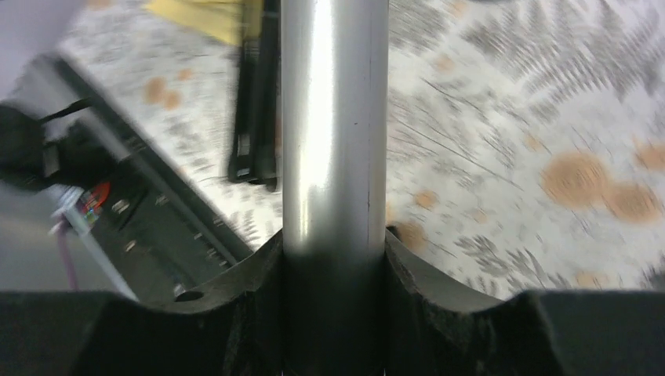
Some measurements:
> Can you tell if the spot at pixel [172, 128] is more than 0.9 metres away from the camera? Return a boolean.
False
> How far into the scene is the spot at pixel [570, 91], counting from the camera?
0.282 metres or so.
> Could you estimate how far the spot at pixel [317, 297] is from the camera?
Somewhere near 0.103 metres.
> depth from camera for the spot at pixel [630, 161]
0.260 metres.
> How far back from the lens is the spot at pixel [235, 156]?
0.297 metres from the camera.
